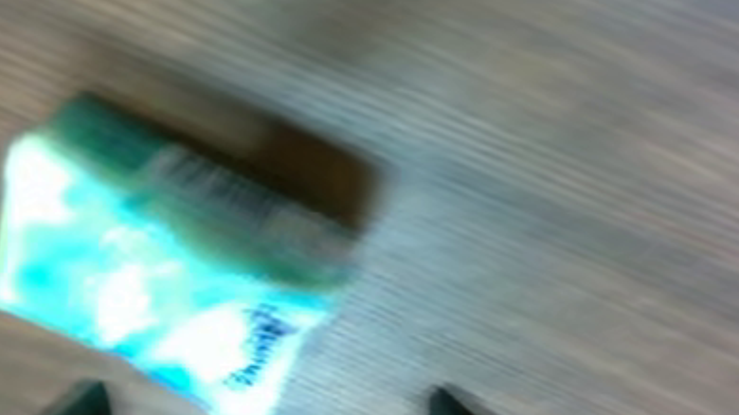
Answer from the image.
- How far does the camera sit from the spot at pixel 658,404? Answer in a sentence.
- The spot at pixel 658,404 appears at a camera distance of 15.7 cm.
- Okay, the spot at pixel 334,188 versus the spot at pixel 618,57: which one's closer to the camera? Answer in a sentence.
- Comparing the spot at pixel 334,188 with the spot at pixel 618,57, the nearer to the camera is the spot at pixel 618,57.
- Find the depth of the spot at pixel 535,260. Answer in a sentence.
- By my estimate, the spot at pixel 535,260 is 14.2 cm from the camera.
- Quick one: depth of the spot at pixel 658,398? Answer in a sentence.
- The spot at pixel 658,398 is at a depth of 15.6 cm.
- Checking: how far is the spot at pixel 179,127 from my camera right now? Answer in a sentence.
- In this image, the depth of the spot at pixel 179,127 is roughly 13.9 cm.
